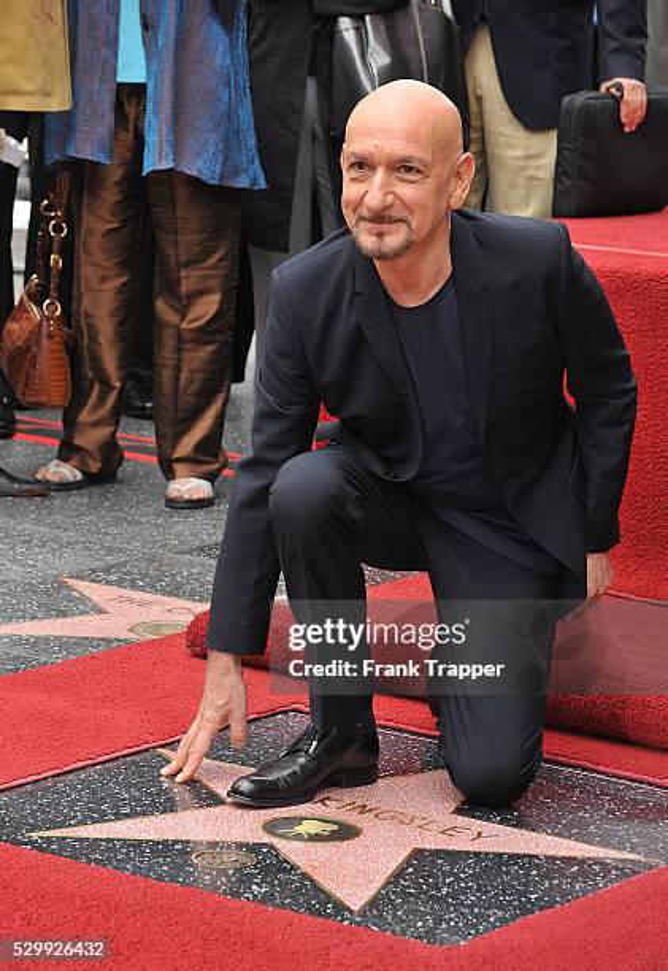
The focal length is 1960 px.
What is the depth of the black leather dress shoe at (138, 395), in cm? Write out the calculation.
Opposite edges: (137, 375), (137, 419)
True size across the line of sight ≈ 13.8 cm
Size in the image = 419 − 375 = 44 px
Depth = focal length × true size ÷ size in the image = 1960 × 13.8 ÷ 44 = 614.7 cm
